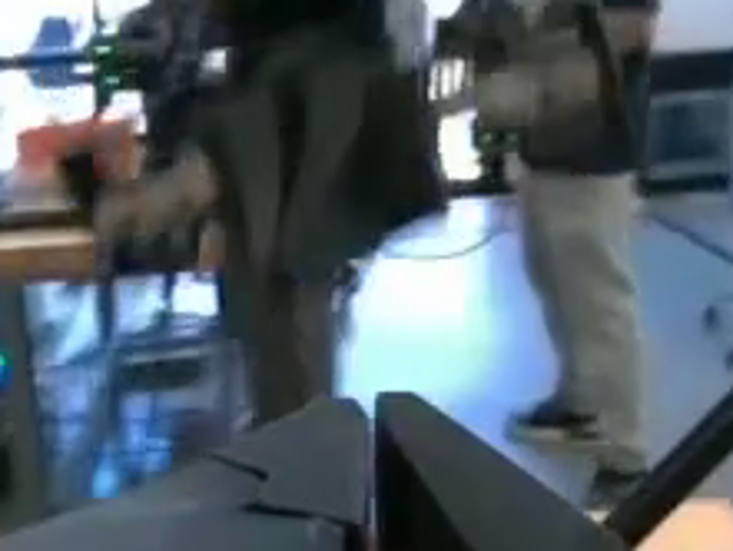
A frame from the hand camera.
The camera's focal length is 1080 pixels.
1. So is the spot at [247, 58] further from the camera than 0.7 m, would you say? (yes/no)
No
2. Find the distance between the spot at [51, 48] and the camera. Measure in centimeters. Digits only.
442.1
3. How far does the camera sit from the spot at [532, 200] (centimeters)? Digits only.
234.6
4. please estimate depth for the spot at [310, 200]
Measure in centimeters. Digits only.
29.3
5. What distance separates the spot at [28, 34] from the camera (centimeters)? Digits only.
439.7
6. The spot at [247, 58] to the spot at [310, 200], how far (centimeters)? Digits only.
7.0
